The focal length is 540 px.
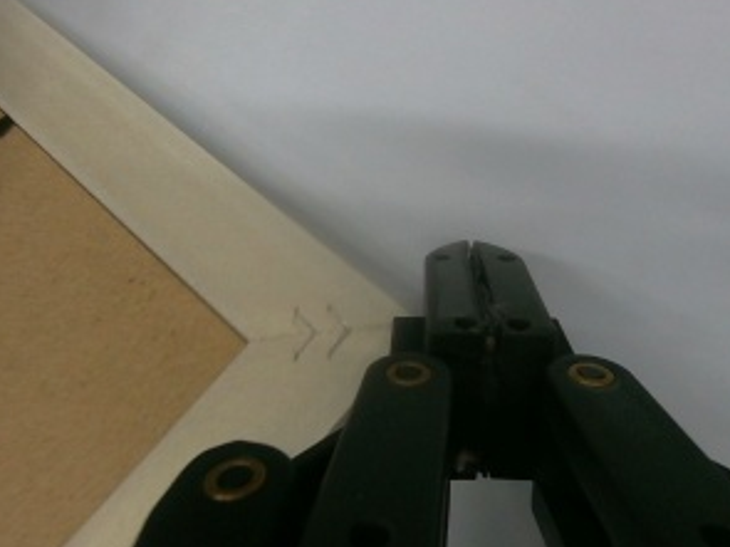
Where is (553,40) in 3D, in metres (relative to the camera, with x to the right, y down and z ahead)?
(0.050, -0.062, 0.137)

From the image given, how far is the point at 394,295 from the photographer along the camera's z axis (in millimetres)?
108

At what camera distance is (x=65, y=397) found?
0.132 metres

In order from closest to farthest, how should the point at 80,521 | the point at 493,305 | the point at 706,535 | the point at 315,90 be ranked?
the point at 706,535 → the point at 493,305 → the point at 80,521 → the point at 315,90

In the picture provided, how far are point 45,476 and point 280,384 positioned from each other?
6.0 cm

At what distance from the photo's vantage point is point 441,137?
133 millimetres

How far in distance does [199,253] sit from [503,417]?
8.5 centimetres

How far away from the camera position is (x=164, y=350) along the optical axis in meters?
0.129

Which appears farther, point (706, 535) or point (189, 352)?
point (189, 352)

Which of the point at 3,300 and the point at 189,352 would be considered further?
the point at 3,300

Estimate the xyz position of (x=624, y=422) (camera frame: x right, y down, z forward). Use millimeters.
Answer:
(31, 17, 61)

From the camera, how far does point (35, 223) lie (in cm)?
15.6

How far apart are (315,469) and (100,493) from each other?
7.7cm

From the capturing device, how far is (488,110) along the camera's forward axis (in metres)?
0.133

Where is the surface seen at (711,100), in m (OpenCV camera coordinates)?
(0.084, -0.042, 0.122)

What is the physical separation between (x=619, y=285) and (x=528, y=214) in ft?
0.084

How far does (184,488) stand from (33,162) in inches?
5.60

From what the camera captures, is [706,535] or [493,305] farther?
[493,305]

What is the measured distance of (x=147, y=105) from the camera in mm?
150

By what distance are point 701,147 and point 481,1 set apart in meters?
0.071

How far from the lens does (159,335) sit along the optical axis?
0.130 m

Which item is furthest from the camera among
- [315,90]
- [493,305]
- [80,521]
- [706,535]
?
[315,90]

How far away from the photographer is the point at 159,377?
12.6 cm
